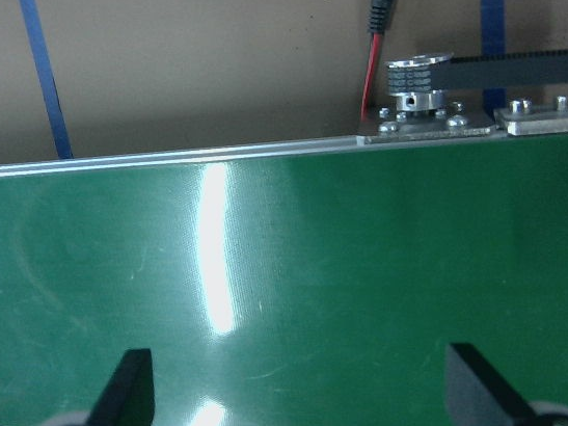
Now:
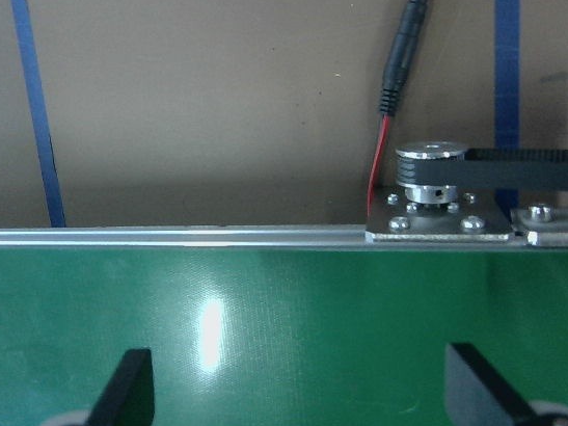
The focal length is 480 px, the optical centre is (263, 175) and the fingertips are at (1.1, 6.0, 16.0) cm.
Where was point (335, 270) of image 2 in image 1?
[329, 175]
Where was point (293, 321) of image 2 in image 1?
[290, 234]
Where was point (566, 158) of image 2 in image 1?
[550, 54]
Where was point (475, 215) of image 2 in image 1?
[459, 115]
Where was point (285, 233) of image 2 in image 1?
[278, 146]
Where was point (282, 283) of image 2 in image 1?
[278, 192]
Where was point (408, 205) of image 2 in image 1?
[398, 114]
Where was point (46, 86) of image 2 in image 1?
[45, 28]
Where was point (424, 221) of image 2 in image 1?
[412, 127]
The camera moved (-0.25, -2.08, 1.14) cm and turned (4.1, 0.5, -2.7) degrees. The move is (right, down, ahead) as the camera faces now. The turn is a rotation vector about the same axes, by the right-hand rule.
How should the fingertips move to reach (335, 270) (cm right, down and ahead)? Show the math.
In image 1: (329, 175)
Lens distortion: small
With the camera's turn undone = (329, 175) rotated by (-4.1, -0.5, 2.7) degrees = (324, 212)
Parallax in y = 212 - 270 = -58 px
Pixels from centre = 212 - 175 = 37 px
Depth = (focal length * move down - pixels from centre * move ahead) / parallax = (480 * (-2.08) - 37 * 1.14) / (-58) = (-998.4 - 42.18) / (-58) = -1040.58 / (-58) = 17.9 cm
Right of the camera = (x - centre x) * depth / focal length = (335 - 263) * 17.9 / 480 = 2.7 cm
Down from the camera = (y - centre y) * depth / focal length = (270 - 175) * 17.9 / 480 = 3.5 cm
Offset = (right, down, depth) - fingertips = (2.7, 3.5, 17.9) - (1.1, 6.0, 16.0) = (1.6, -2.5, 1.9) cm
Between the fingers? no
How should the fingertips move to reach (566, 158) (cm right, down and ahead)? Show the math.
In image 1: (550, 54)
Lens distortion: small
With the camera's turn undone = (550, 54) rotated by (-4.1, -0.5, 2.7) degrees = (545, 104)
Parallax in y = 104 - 158 = -54 px
Pixels from centre = 104 - 175 = -71 px
Depth = (focal length * move down - pixels from centre * move ahead) / parallax = (480 * (-2.08) - (-71) * 1.14) / (-54) = (-998.4 - (-80.94)) / (-54) = -917.46 / (-54) = 17.0 cm
Right of the camera = (x - centre x) * depth / focal length = (566 - 263) * 17.0 / 480 = 10.7 cm
Down from the camera = (y - centre y) * depth / focal length = (158 - 175) * 17.0 / 480 = -0.6 cm
Offset = (right, down, depth) - fingertips = (10.7, -0.6, 17.0) - (1.1, 6.0, 16.0) = (9.6, -6.6, 1.0) cm
Between the fingers? no
